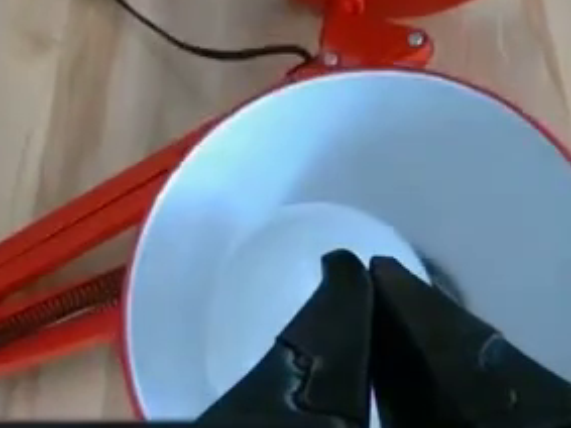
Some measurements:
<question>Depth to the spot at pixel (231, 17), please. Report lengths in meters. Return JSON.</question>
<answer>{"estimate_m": 0.350}</answer>
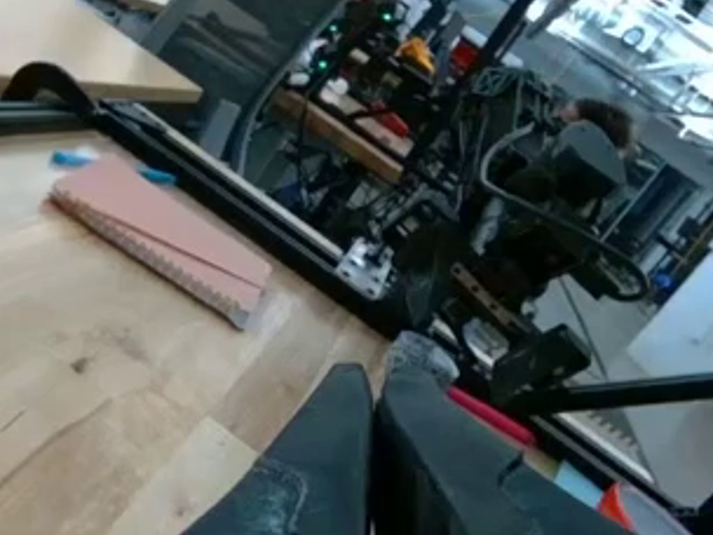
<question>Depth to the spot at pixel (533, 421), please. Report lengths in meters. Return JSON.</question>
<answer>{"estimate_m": 0.761}</answer>
